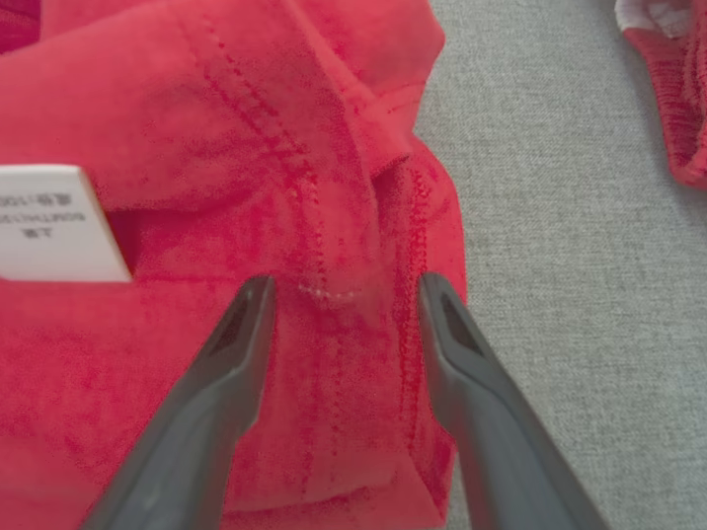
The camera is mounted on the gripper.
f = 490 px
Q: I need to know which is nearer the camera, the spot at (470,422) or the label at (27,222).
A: the spot at (470,422)
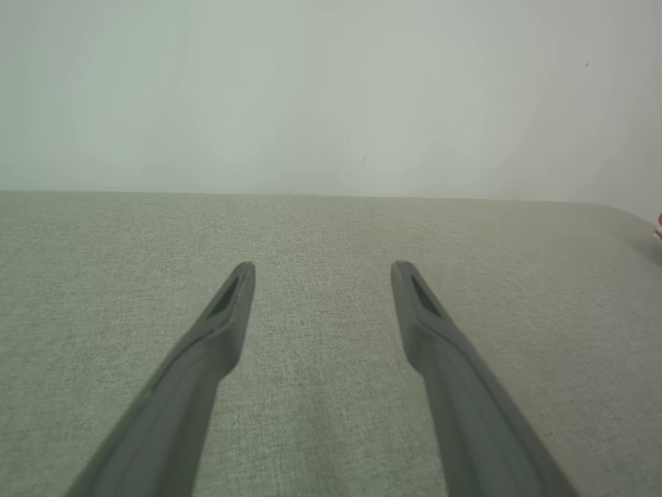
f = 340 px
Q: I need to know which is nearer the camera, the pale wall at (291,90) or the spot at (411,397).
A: the spot at (411,397)
